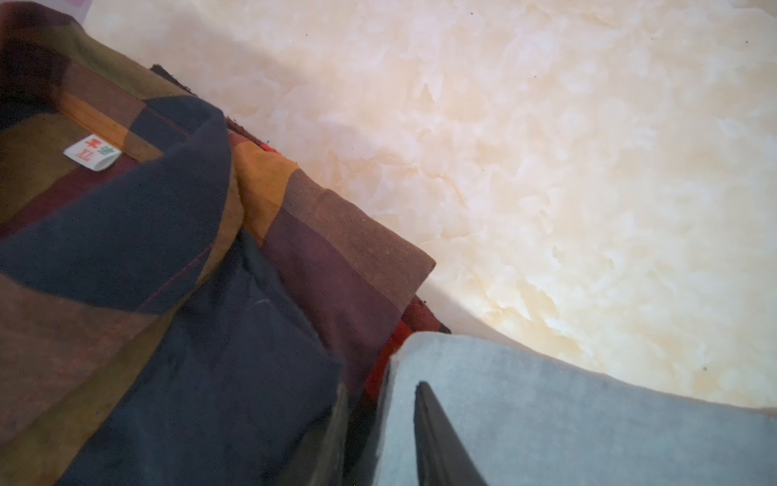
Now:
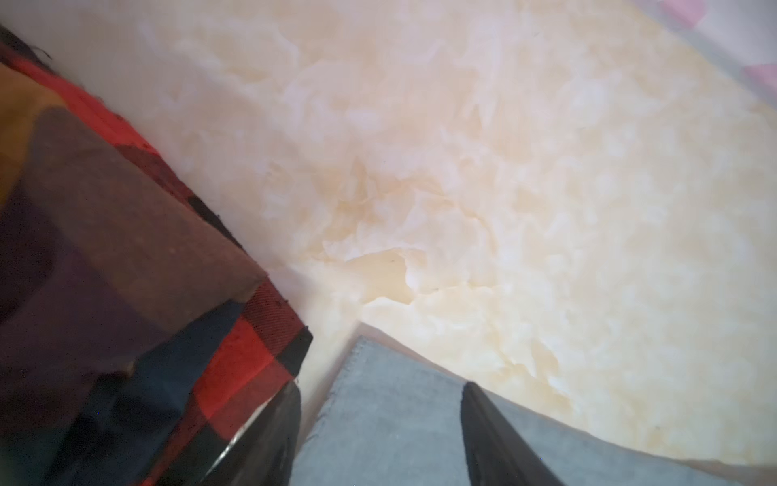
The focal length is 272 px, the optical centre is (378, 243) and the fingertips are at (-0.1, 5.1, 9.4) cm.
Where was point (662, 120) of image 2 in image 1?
[626, 46]
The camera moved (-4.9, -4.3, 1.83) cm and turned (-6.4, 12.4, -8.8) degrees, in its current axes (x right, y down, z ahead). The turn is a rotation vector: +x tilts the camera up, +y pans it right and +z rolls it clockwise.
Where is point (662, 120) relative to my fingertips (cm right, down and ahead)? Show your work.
Same point in image 1: (626, 46)
Lens distortion: small
With the camera's turn undone = (626, 46) rotated by (6.4, -12.4, 8.8) degrees = (573, 68)
Parallax in x = 573 − 662 = -89 px
Pixels from centre = 573 − 378 = 195 px
Depth = (focal length × move right − pixels from centre × move ahead) / parallax = (272 × (-4.9) − 195 × 1.83) / (-89) = (-1332.8 − 356.85) / (-89) = -1689.65 / (-89) = 19.0 cm
Right of the camera ≈ 20.0 cm
Down from the camera ≈ -8.1 cm
Offset = (right, down, depth) − fingertips = (20.0, -8.1, 19.0) − (-0.1, 5.1, 9.4) = (20.1, -13.2, 9.6) cm
Between the fingers? no
